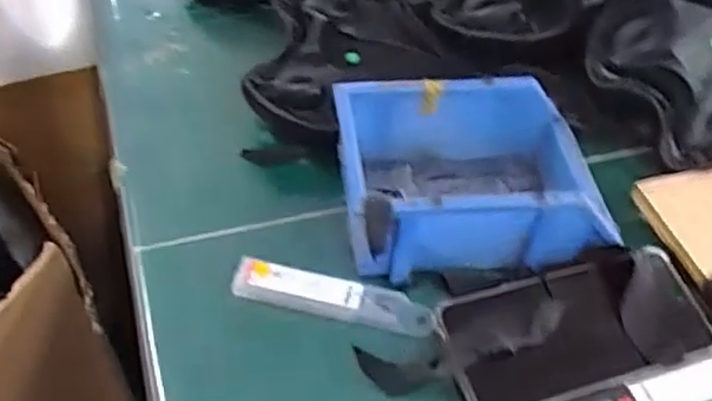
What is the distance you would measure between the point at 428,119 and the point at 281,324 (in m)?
0.183

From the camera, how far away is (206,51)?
2.202 ft

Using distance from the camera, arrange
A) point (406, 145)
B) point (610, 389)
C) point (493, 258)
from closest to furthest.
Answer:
point (610, 389)
point (493, 258)
point (406, 145)

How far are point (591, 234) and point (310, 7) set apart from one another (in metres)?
0.287

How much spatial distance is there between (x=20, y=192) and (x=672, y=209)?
25.43 inches

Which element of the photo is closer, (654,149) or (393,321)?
(393,321)

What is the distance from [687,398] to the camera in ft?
1.463

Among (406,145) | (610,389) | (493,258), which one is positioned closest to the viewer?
(610,389)

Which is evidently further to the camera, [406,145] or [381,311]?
[406,145]

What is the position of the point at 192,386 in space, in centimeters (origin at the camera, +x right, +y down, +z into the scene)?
(-9.7, 11.0, 45.0)

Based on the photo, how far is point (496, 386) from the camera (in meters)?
0.438

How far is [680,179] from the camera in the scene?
548 mm

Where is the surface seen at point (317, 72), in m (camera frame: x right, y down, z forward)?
(-0.029, -0.097, 0.576)

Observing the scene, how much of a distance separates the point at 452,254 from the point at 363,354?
9.3 centimetres

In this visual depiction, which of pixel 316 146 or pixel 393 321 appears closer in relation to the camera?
pixel 393 321

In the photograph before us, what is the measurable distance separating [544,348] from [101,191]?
68.7 centimetres

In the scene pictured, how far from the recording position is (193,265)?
1.666 feet

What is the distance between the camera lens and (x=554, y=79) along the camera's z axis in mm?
614

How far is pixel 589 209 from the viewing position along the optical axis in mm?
472

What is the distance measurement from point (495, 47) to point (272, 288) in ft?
0.898

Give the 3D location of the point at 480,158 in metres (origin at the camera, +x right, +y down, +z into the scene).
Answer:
(0.093, -0.031, 0.569)

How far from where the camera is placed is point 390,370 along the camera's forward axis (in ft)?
1.457

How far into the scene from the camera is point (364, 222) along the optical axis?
0.459 meters
